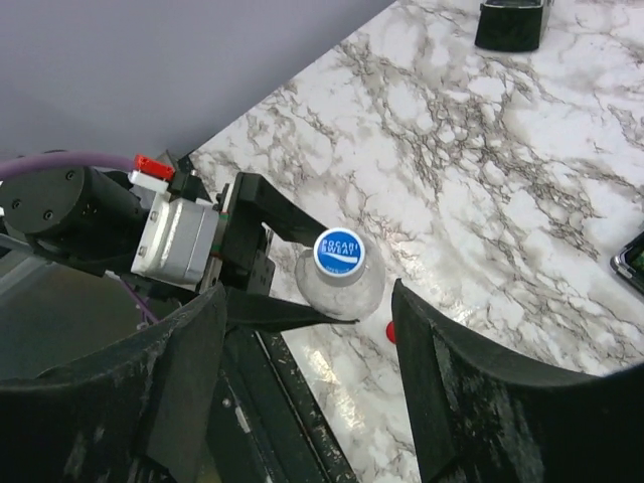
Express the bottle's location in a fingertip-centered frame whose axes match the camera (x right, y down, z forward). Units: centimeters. (1.4, -0.3, 6.6)
